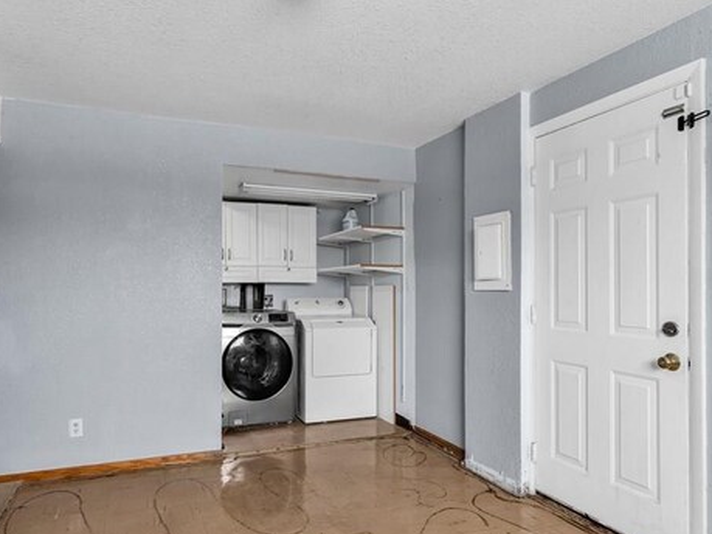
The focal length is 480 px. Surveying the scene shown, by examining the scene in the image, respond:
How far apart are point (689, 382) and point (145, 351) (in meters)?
2.87

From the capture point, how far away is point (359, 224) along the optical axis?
4.67 m

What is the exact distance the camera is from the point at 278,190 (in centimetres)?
375

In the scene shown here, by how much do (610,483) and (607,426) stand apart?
0.26m

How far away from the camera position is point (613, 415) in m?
2.30

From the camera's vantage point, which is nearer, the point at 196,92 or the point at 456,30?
the point at 456,30

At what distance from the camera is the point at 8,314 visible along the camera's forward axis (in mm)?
2699

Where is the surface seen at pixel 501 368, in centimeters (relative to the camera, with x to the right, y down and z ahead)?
(85, 60, 286)

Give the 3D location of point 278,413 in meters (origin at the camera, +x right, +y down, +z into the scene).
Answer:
(-0.65, 1.22, 3.94)

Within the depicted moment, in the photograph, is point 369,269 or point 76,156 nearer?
point 76,156

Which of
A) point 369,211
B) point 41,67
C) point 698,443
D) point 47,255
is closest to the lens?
point 698,443

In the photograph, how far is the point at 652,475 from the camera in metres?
2.12

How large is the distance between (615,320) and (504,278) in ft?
2.18

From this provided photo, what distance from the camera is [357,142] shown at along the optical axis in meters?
3.68

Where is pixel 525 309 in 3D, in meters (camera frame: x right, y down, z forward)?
(0.94, 0.24, 2.74)

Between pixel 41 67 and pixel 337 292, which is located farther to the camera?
pixel 337 292

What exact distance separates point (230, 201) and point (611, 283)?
3.00 metres

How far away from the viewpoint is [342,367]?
4.12 metres

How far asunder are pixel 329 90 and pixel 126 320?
1881 millimetres

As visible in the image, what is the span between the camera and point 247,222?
4.16 m

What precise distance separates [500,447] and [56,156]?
319 cm

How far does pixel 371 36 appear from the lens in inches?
84.0

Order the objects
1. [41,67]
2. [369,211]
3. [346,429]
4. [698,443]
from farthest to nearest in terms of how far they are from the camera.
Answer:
[369,211]
[346,429]
[41,67]
[698,443]
